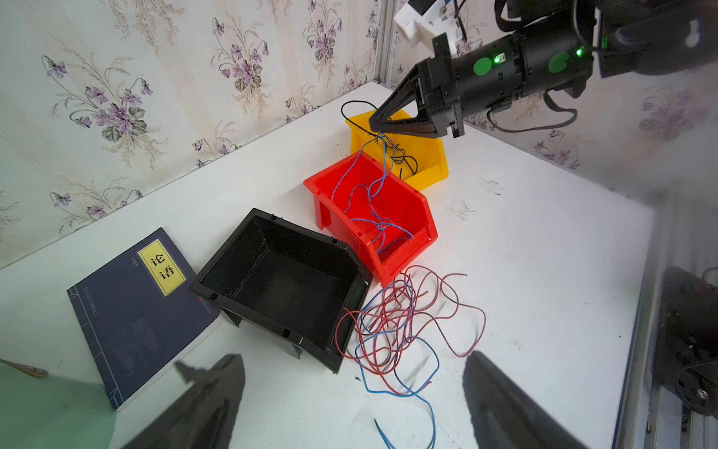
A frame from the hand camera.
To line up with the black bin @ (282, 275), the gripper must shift left.
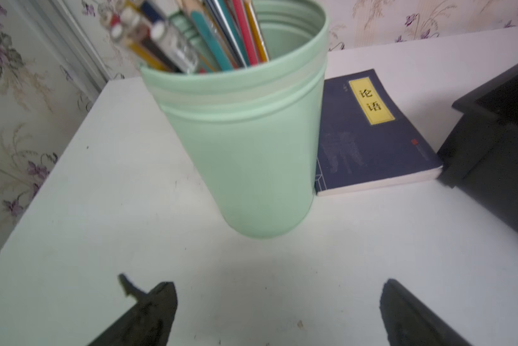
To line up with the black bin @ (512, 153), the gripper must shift right.
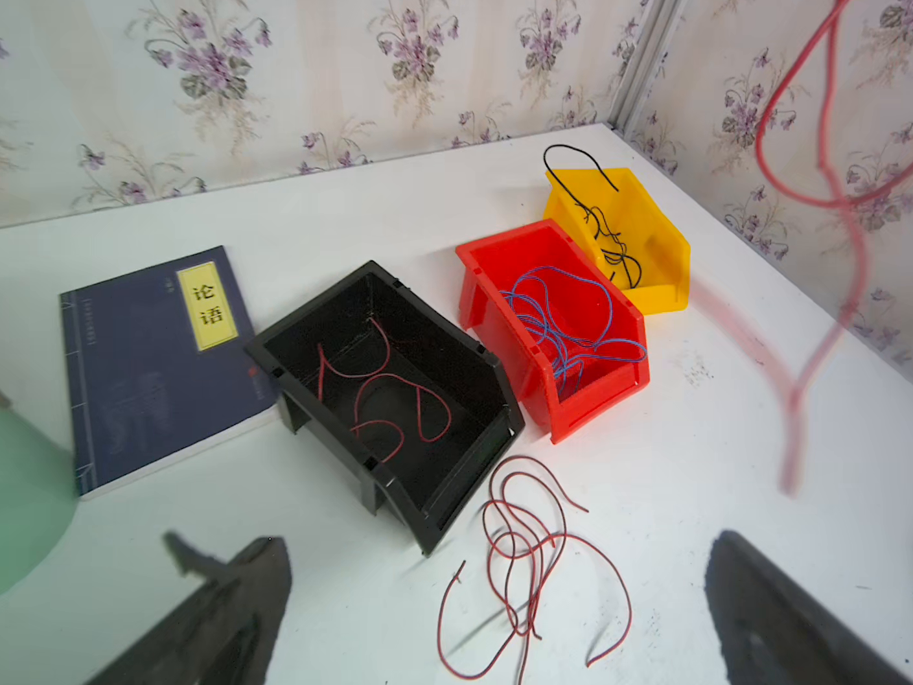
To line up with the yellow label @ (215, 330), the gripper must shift left.
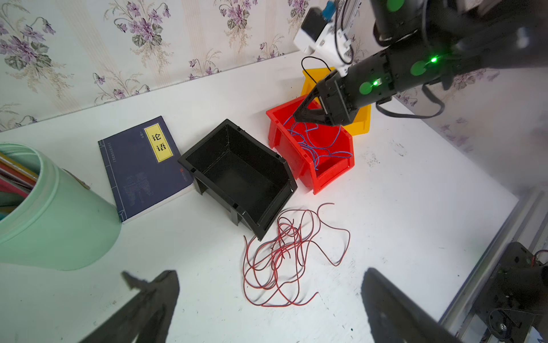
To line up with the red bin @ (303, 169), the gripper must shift right.
